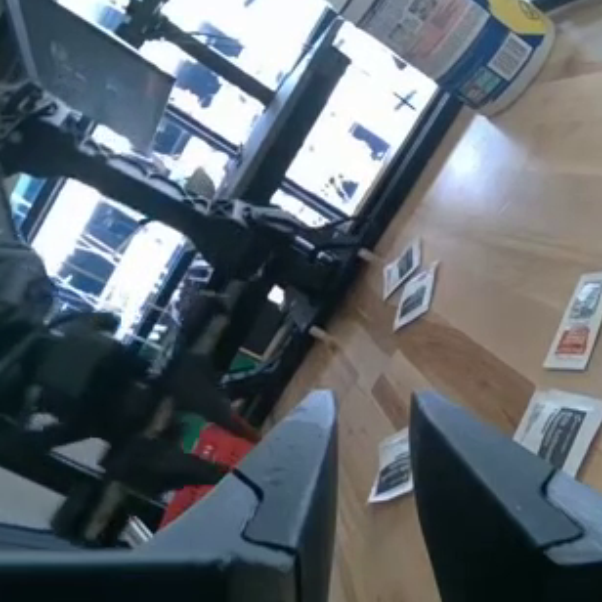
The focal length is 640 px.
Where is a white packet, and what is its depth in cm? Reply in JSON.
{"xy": [575, 337], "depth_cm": 34.5}
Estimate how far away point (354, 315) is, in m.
0.680
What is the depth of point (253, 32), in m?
3.183
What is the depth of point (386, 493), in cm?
43.4
